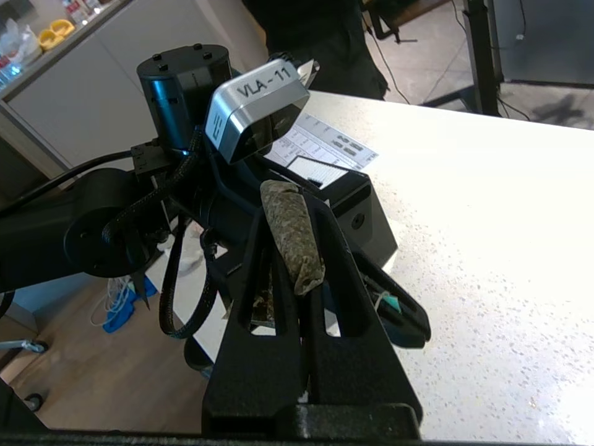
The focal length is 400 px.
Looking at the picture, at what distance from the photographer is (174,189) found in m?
0.262

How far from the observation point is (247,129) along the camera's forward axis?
21.3 centimetres

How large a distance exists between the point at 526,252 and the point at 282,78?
42.9 centimetres

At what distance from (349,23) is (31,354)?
2668 millimetres

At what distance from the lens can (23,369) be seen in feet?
7.944

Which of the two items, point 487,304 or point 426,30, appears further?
point 426,30

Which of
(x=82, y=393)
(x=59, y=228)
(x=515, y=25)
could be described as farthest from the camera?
(x=82, y=393)

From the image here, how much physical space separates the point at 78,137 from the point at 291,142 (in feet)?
5.423

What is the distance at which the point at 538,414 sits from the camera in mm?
407

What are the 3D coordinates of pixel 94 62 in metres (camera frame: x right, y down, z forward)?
(-1.054, -0.831, 1.983)

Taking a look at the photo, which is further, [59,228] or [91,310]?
[91,310]

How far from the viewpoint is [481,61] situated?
1.496 meters

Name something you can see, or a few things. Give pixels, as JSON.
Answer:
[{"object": "tea bag", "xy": [293, 238]}]

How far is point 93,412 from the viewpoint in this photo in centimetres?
189.2

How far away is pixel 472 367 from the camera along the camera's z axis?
45.8 centimetres

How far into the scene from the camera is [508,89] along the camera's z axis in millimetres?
1888

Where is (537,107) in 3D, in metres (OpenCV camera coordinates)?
(0.991, -0.479, 1.750)

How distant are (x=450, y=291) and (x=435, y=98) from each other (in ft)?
5.480
